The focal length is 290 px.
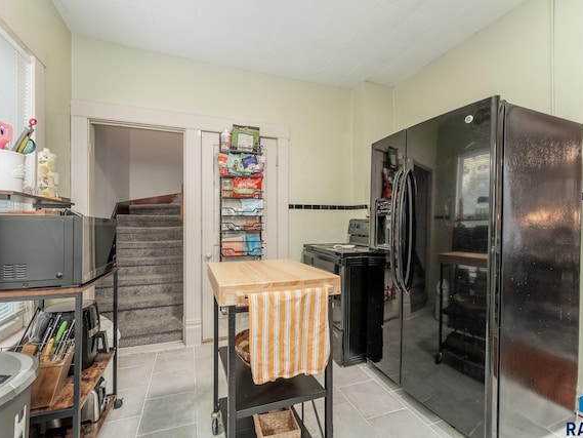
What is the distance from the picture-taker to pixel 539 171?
154cm

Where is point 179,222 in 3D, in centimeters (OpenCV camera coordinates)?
(-181, 5, 462)

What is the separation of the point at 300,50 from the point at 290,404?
8.85ft

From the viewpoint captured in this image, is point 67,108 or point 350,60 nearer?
point 67,108

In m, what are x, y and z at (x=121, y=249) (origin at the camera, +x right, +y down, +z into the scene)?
(-2.25, 0.41, 3.76)

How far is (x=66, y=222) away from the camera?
114 centimetres

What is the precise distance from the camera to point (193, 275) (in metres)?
2.74

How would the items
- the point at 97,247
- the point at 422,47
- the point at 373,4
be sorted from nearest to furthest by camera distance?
the point at 97,247, the point at 373,4, the point at 422,47

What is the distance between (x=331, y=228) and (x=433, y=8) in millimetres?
2106

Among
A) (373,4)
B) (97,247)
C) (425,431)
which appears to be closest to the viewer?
(97,247)

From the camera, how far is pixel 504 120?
1.42m

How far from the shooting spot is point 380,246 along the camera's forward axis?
2342mm

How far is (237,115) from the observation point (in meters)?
2.91

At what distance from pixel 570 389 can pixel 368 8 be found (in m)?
2.72

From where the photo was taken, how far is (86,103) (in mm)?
2387

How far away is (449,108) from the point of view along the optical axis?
264 cm

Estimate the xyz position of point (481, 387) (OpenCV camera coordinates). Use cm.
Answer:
(94, 84, 147)

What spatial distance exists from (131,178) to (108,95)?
2.76m

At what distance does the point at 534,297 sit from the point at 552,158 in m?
0.75

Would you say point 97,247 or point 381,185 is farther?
point 381,185

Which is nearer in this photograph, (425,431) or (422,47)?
(425,431)

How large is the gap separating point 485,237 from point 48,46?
301cm

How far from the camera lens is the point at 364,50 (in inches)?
103
